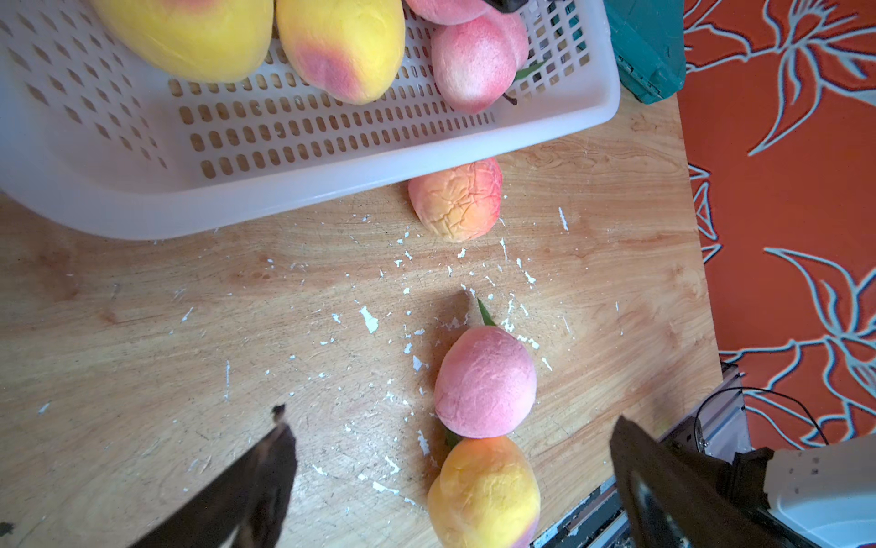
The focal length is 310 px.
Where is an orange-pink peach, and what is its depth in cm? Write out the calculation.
Pixel: (454, 197)
Edges: (417, 215), (500, 193)
Size in pixels = sqrt((500 - 417)**2 + (215 - 193)**2) = 86 px
Physical size ~ 6.4 cm
Depth = focal length * physical size / size in pixels = 310 * 6.4 / 86 = 23.1 cm
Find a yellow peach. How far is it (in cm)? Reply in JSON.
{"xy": [205, 40], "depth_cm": 14.6}
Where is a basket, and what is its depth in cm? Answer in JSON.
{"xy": [138, 155], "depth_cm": 14.0}
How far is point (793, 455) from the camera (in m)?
0.337
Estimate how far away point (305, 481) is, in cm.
20.5
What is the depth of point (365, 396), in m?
0.230
